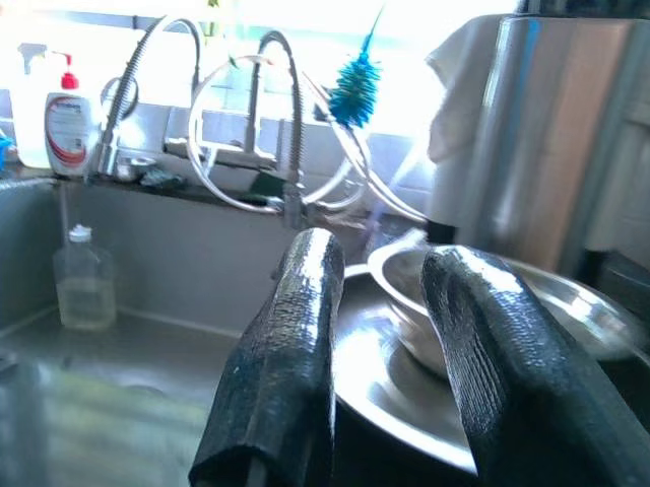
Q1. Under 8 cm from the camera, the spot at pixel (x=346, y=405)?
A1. No

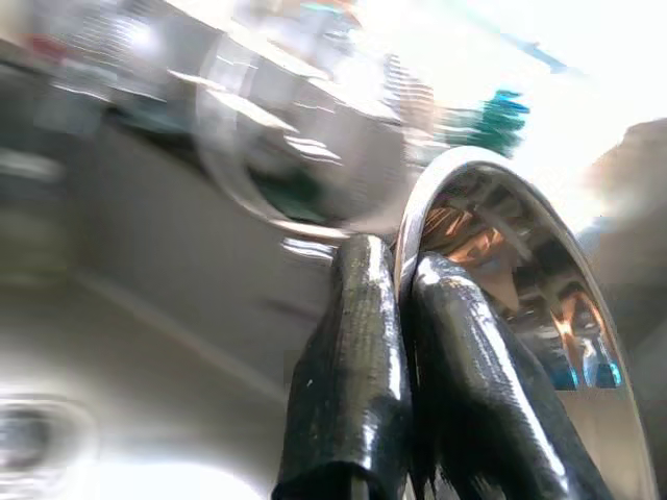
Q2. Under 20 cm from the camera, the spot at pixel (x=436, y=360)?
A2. Yes

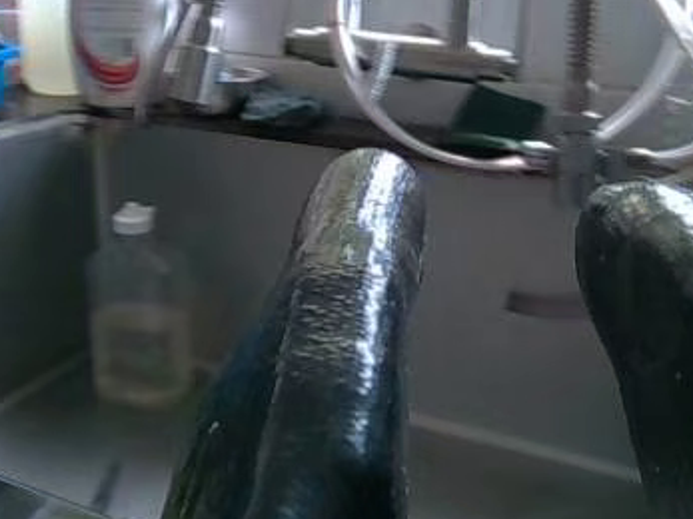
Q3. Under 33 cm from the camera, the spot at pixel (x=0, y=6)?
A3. No

